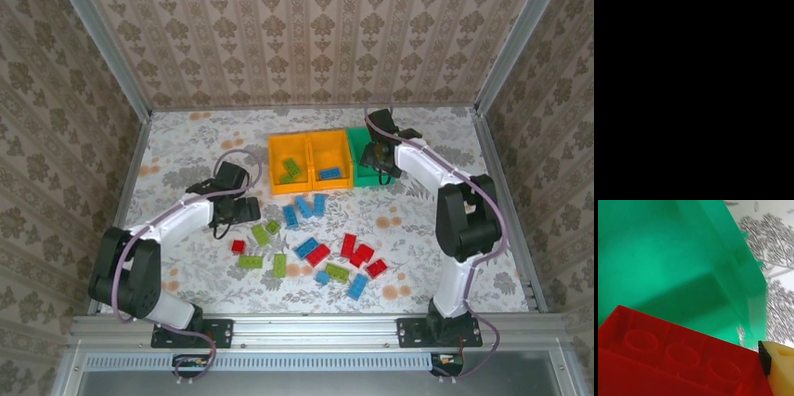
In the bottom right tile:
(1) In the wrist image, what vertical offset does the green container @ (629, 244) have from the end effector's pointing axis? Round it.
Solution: up by 1 cm
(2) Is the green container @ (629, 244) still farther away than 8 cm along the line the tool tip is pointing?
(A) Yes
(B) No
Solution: (A)
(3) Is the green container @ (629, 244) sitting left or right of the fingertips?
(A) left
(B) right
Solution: (A)
